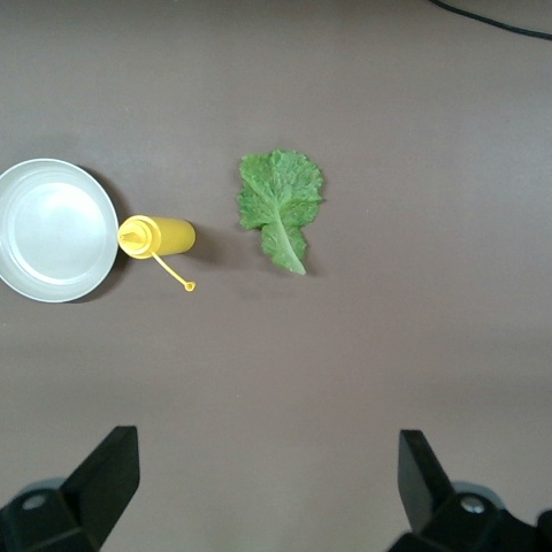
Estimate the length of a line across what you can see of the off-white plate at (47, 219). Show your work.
Real span ~ 19.8 cm
Edge pixels: (49, 159), (49, 301)
Span in the image = 301 - 159 = 142 px
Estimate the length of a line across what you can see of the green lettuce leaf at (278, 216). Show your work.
Real span ~ 15.3 cm
Edge pixels: (275, 264), (283, 150)
Span in the image = sqrt((283 - 275)**2 + (264 - 150)**2) = 114 px
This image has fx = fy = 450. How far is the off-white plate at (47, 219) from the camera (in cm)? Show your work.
Distance from the camera = focal length * real span / span in the image = 450 * 19.8 / 142 = 62.7 cm
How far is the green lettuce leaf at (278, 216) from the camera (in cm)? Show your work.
Distance from the camera = focal length * real span / span in the image = 450 * 15.3 / 114 = 60.4 cm
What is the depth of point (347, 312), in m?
0.625
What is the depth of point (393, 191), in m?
0.604
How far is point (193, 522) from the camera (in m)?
0.676
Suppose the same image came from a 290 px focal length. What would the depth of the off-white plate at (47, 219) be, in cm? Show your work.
Distance from the camera = focal length * real span / span in the image = 290 * 19.8 / 142 = 40.4 cm
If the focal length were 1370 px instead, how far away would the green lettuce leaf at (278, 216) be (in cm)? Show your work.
Distance from the camera = focal length * real span / span in the image = 1370 * 15.3 / 114 = 183.9 cm
